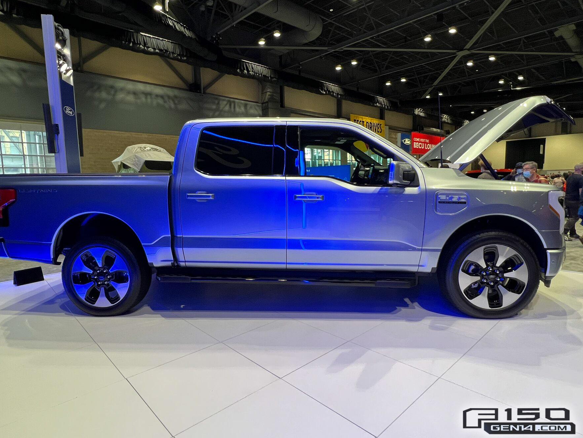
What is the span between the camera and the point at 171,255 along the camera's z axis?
9.88 ft

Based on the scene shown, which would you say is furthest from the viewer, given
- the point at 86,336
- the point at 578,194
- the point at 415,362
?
the point at 578,194

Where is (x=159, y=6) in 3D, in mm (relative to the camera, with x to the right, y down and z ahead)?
(-3132, -5039, 7796)

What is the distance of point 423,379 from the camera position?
212 cm

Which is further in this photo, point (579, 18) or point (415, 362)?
point (579, 18)

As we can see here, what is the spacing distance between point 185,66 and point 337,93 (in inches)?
260

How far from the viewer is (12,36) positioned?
862 cm

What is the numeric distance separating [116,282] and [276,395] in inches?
76.7

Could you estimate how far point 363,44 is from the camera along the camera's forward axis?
1310 centimetres

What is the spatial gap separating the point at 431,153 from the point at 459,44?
12.8m

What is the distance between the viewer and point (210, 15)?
1060cm

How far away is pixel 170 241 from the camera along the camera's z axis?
298 cm

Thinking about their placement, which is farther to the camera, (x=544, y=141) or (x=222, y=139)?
(x=544, y=141)

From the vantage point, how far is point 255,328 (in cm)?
284

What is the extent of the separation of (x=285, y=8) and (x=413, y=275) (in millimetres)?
9317

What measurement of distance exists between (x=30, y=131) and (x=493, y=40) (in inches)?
583

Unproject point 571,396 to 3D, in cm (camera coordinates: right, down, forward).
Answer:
(166, 105, 194)

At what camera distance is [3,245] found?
3.04 m

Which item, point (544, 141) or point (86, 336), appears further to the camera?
point (544, 141)

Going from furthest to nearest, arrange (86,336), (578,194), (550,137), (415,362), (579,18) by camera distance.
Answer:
(550,137)
(579,18)
(578,194)
(86,336)
(415,362)

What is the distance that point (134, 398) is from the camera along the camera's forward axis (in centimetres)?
197

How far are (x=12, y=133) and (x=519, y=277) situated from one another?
1172 centimetres

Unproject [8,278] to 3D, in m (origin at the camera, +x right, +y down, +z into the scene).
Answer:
(-3.73, 0.79, 4.35)
